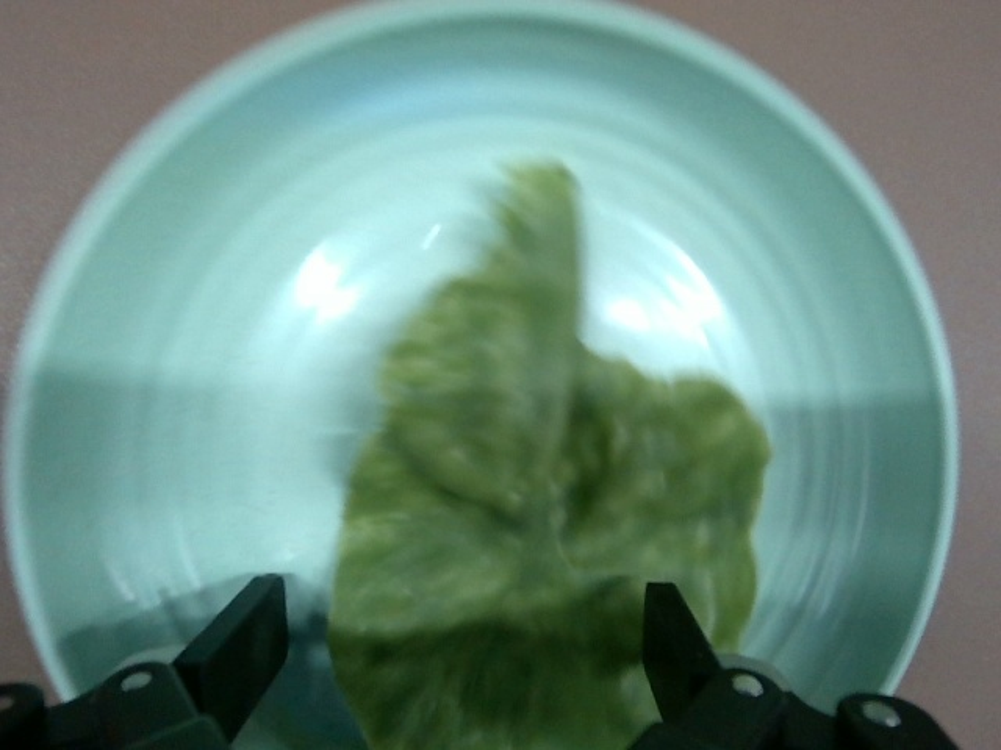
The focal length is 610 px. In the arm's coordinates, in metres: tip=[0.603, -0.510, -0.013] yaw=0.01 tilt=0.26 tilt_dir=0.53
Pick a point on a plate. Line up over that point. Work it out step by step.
Plate: pixel (141, 392)
Spot straight below the gripper: (467, 610)
Gap right in the image ≈ -0.074 m
Gap up in the image ≈ 0.060 m
Image right, in the arm's axes = (cos(yaw), sin(yaw)) = (cos(0.01), sin(0.01)) = (1.000, 0.010)
Image up, in the arm's axes = (-sin(yaw), cos(yaw)) = (-0.010, 1.000)
Move = gap right × image right + gap up × image up = -0.074 × (1.000, 0.010) + 0.060 × (-0.010, 1.000) = (-0.075, 0.059) m
Goal = tip + move = (0.603, -0.510) + (-0.075, 0.059) = (0.528, -0.451) m
Distance to move = √((-0.075)² + 0.059²) = 0.095 m
Already lined up (within 0.02 m)? 0.095 ≥ 0.02, so no
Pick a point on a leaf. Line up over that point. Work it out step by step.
Leaf: pixel (546, 547)
Spot straight below the gripper: (467, 610)
Gap right in the image ≈ 0.016 m
Gap up in the image ≈ 0.022 m
Image right, in the arm's axes = (cos(yaw), sin(yaw)) = (cos(0.01), sin(0.01)) = (1.000, 0.010)
Image up, in the arm's axes = (-sin(yaw), cos(yaw)) = (-0.010, 1.000)
Move = gap right × image right + gap up × image up = 0.016 × (1.000, 0.010) + 0.022 × (-0.010, 1.000) = (0.016, 0.022) m
Goal = tip + move = (0.603, -0.510) + (0.016, 0.022) = (0.619, -0.488) m
Distance to move = √(0.016² + 0.022²) = 0.027 m
Already lined up (within 0.02 m)? 0.027 ≥ 0.02, so no
